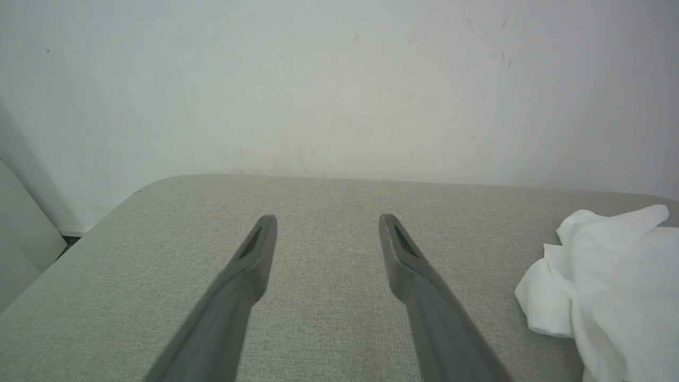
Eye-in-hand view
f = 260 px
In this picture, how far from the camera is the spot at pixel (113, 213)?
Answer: I'd estimate 0.410m.
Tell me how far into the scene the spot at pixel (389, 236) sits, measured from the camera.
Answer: 0.087m from the camera.
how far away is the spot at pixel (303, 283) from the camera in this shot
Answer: Estimated at 0.273m.
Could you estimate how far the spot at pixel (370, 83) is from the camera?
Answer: Roughly 0.525m from the viewpoint.
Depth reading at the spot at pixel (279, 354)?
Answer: It's roughly 0.218m from the lens.
